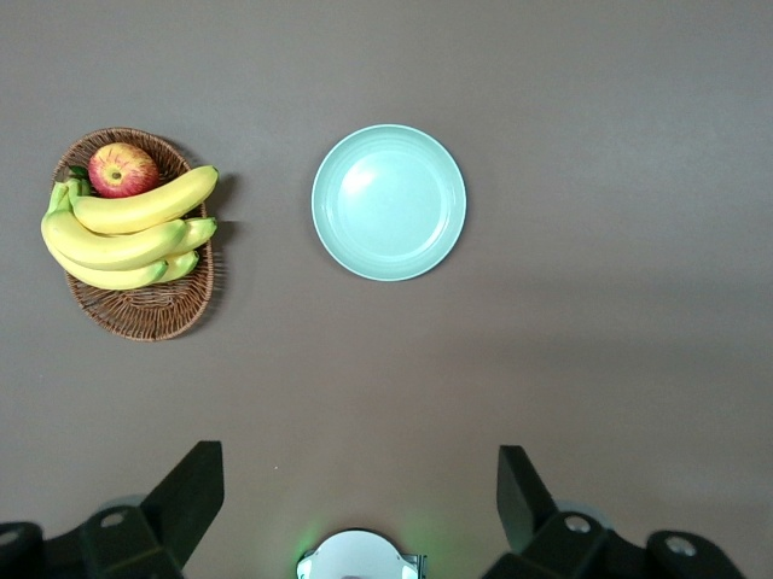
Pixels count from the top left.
Question: Is the pixel column number of the brown wicker basket seen at (153,313) higher than that of the image's centre column?
(A) no
(B) yes
Answer: (A) no

Question: For the quickest grab of the brown wicker basket seen at (153,313), should the gripper parked at the right or left edge of the picture be used?
(A) left
(B) right
Answer: (A) left

